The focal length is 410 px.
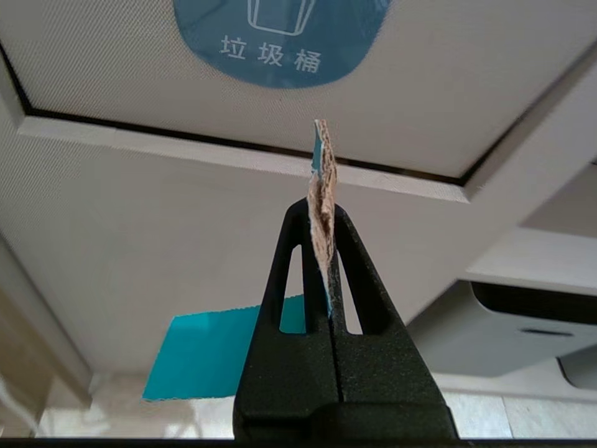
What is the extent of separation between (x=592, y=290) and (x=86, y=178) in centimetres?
48.4

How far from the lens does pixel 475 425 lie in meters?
0.76

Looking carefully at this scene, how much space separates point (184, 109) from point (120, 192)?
78 mm

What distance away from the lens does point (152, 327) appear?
0.43 m

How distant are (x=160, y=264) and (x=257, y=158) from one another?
142mm

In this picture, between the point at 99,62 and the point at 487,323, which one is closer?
the point at 99,62

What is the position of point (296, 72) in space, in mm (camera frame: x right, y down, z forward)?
(-2, -75, 201)

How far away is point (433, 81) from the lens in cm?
20.8

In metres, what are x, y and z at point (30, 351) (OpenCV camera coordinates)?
(-0.285, 0.136, 0.411)

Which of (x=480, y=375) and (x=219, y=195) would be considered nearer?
(x=219, y=195)

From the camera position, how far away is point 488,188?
10.63 inches

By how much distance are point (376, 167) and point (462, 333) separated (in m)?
0.39

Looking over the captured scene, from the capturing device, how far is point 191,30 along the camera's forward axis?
0.591 ft

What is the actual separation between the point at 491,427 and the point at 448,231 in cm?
63.7

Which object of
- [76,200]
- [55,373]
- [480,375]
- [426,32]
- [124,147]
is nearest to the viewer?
[426,32]

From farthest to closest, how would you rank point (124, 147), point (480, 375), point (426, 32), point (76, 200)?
point (480, 375), point (76, 200), point (124, 147), point (426, 32)

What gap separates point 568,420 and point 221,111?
0.93 m

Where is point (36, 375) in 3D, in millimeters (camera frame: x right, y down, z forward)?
(-297, 171, 436)

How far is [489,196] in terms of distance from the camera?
0.28 meters

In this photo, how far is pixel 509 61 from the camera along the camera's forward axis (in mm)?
201

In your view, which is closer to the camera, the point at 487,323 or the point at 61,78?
the point at 61,78

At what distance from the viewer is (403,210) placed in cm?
28.6

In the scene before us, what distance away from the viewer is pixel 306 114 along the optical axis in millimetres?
222
